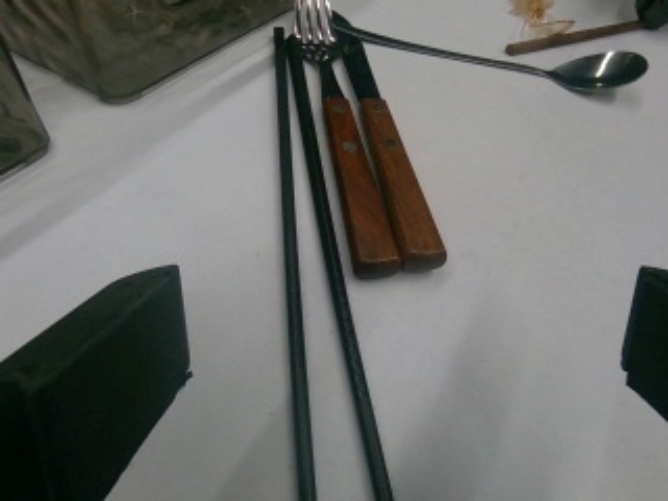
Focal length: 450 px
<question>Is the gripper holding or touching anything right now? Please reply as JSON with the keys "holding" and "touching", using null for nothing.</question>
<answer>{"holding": null, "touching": null}</answer>
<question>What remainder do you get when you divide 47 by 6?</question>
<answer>Dividing 47 by 6 leaves a remainder of 5.</answer>
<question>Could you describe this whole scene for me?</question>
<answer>A pale tabletop holds two long dark sticks that look like chopsticks, a fork, two wooden handles side by side and a metal spoon. Smoky see-through containers sit at the upper left, and a brown stick lies near the upper right corner. Two dark gripper fingers reach in from the left and right edges.</answer>
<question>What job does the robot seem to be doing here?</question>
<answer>It seems to be getting ready to pick up or sort utensils on a table.</answer>
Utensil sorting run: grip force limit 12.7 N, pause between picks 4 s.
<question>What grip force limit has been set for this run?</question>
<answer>The grip force limit is 12.7 N.</answer>
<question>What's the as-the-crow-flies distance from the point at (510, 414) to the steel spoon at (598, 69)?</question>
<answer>8.6 inches.</answer>
